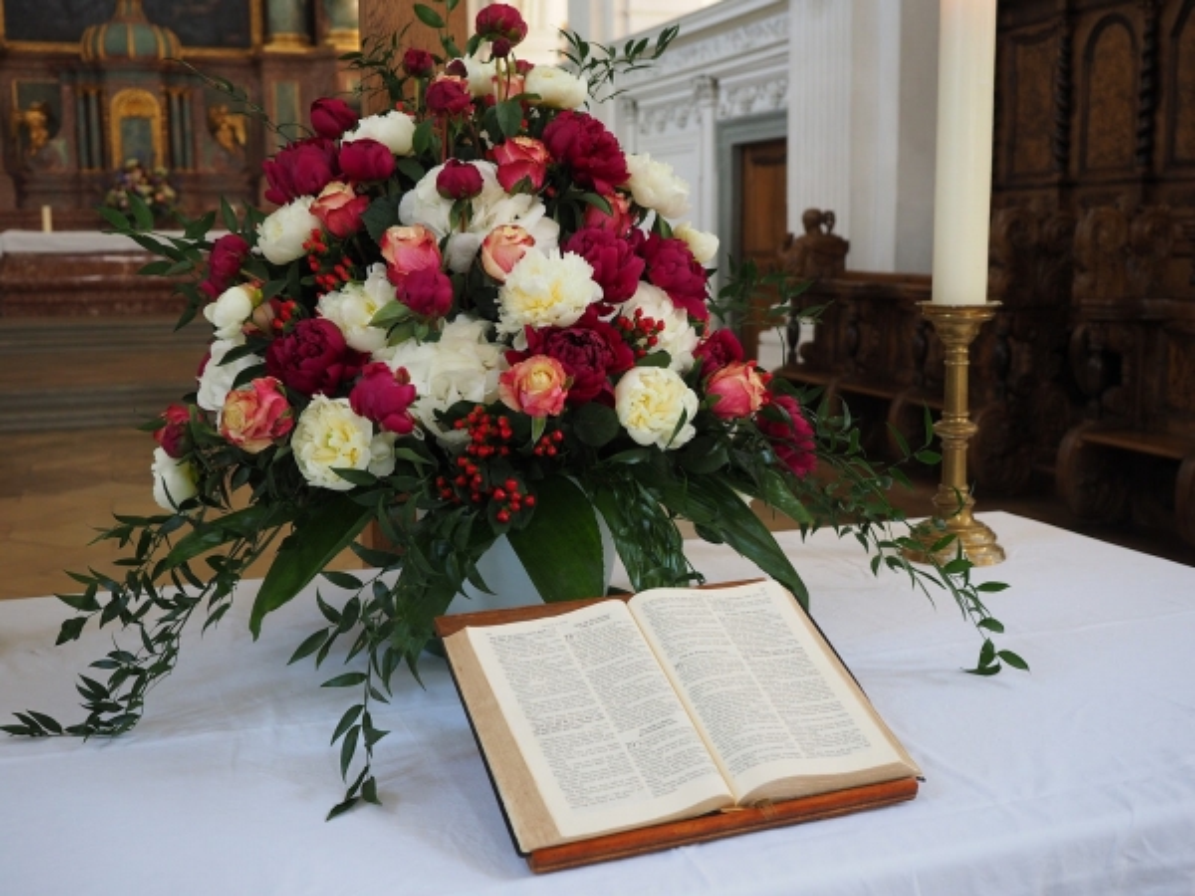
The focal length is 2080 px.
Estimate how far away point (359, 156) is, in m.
1.820
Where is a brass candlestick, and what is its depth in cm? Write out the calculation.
Position in the image: (958, 437)
Edge pixels: (955, 305), (974, 564)
Span in the image = sqrt((974 - 955)^2 + (564 - 305)^2) = 260 px
Actual span: about 28.5 cm
Depth = focal length * actual span / span in the image = 2080 * 28.5 / 260 = 228.0 cm
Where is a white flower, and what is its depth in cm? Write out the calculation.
Position in the image: (480, 216)
Edge pixels: (399, 208), (558, 225)
Span in the image = sqrt((558 - 399)^2 + (225 - 208)^2) = 160 px
Actual span: about 13.9 cm
Depth = focal length * actual span / span in the image = 2080 * 13.9 / 160 = 180.7 cm
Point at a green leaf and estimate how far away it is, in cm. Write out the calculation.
Position in the image: (307, 552)
Edge pixels: (249, 630), (353, 502)
Span in the image = sqrt((353 - 249)^2 + (630 - 502)^2) = 165 px
Actual span: about 13.8 cm
Depth = focal length * actual span / span in the image = 2080 * 13.8 / 165 = 174.0 cm
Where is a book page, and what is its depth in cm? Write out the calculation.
Position in the image: (767, 691)
Edge pixels: (654, 590), (873, 781)
Span in the image = sqrt((873 - 654)^2 + (781 - 590)^2) = 291 px
Actual span: about 23.1 cm
Depth = focal length * actual span / span in the image = 2080 * 23.1 / 291 = 165.1 cm
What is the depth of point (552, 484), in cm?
180.7
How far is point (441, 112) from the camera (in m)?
1.851
